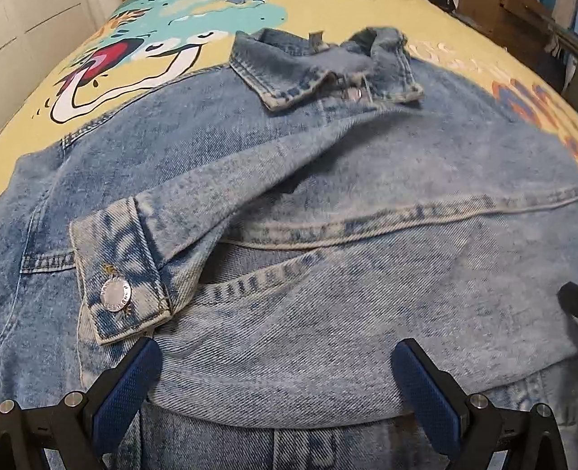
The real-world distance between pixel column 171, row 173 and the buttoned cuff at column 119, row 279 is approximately 71 mm.
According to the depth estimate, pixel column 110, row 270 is 102 mm from the camera.
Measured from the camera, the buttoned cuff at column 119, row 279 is 100 mm away.
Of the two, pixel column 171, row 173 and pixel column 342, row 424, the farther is pixel column 171, row 173.
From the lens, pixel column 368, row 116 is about 167 mm away.
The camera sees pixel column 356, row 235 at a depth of 126 mm.
